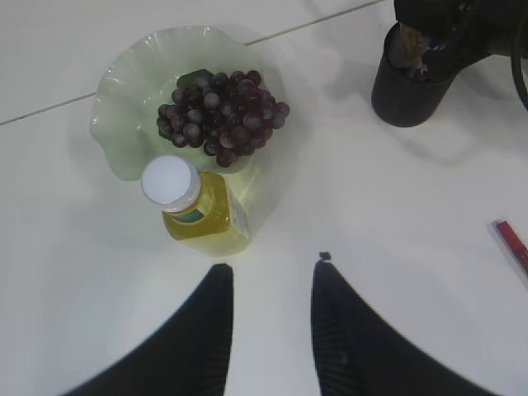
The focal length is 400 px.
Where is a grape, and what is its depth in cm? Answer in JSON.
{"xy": [253, 74], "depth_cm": 45.9}
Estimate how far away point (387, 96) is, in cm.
46.2
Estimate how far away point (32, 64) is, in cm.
60.3
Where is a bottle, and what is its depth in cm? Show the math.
Location: (204, 218)
Edge pixels: (166, 225), (227, 186)
Size in the image = √((227 − 166)² + (225 − 186)²) = 72 px
Physical size ≈ 6.4 cm
Distance from the camera = focal length × physical size ÷ size in the image = 400 × 6.4 ÷ 72 = 35.6 cm
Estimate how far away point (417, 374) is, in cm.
6.7
